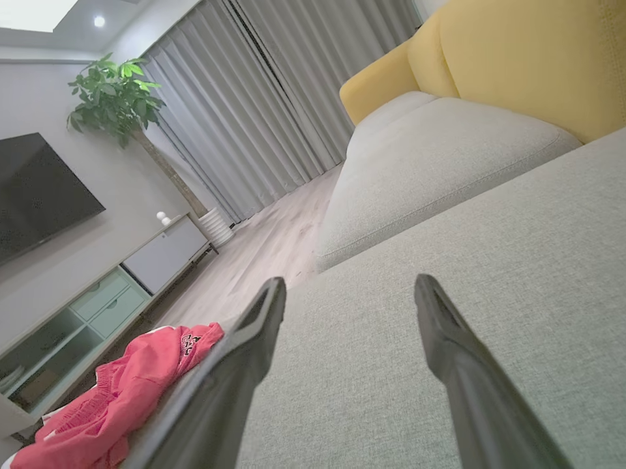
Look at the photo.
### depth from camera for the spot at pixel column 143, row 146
3382 mm

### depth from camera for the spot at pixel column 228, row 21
3495 mm

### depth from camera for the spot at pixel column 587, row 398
145 mm

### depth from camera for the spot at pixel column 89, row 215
2672 mm

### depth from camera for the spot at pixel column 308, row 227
2281 mm

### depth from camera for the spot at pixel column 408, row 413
198 mm

